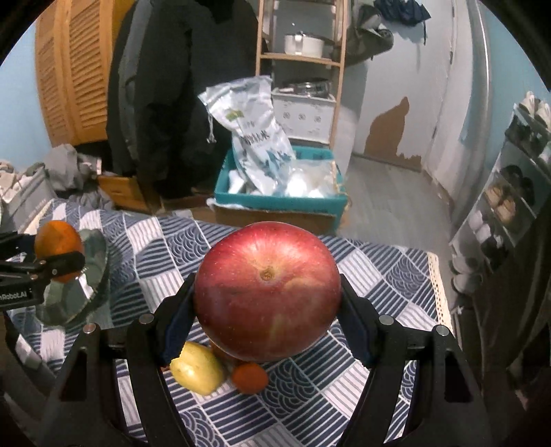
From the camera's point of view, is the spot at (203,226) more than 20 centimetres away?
yes
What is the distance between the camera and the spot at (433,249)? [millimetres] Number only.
874
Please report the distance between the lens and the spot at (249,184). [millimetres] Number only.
612
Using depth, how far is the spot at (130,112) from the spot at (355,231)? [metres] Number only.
1.060
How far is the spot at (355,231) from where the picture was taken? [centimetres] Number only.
97.1
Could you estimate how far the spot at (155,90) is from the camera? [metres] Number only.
0.452
